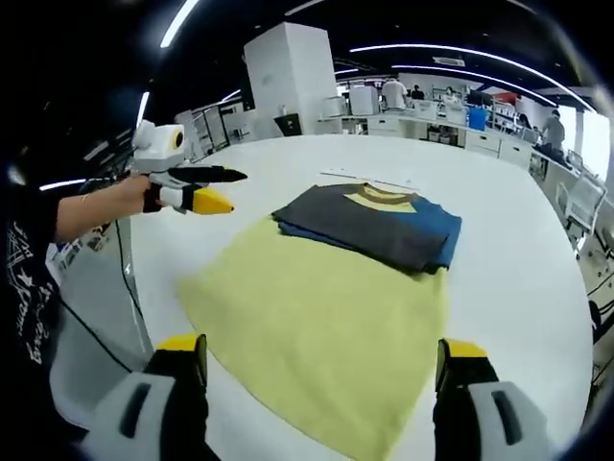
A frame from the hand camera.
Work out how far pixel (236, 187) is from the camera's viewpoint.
62.4cm
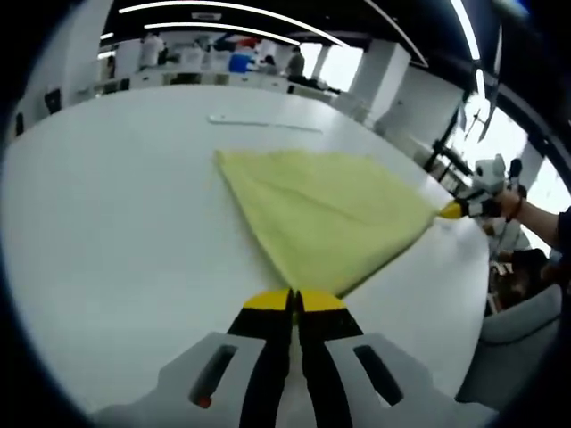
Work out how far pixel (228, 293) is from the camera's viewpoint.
11.7cm
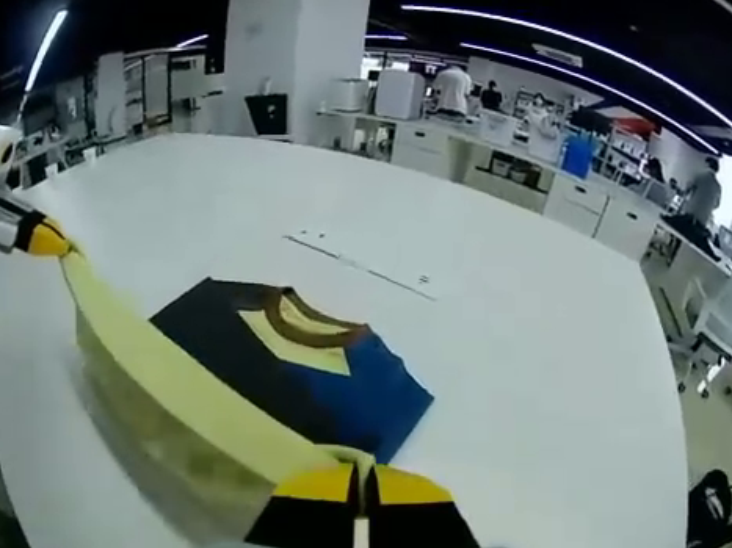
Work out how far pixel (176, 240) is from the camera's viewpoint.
53.9cm
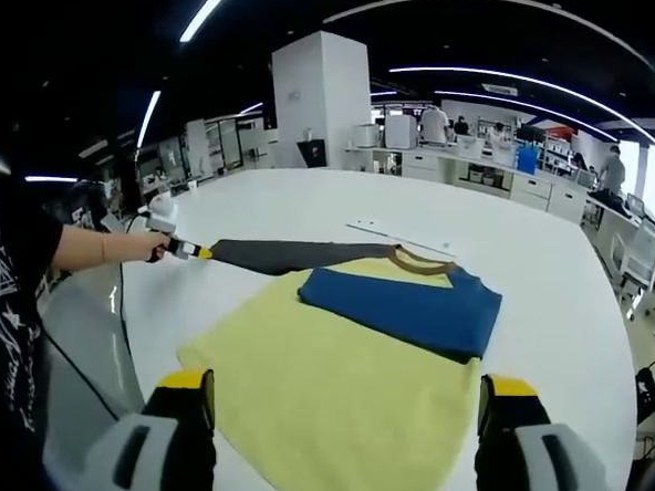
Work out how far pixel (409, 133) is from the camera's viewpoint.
218.8cm
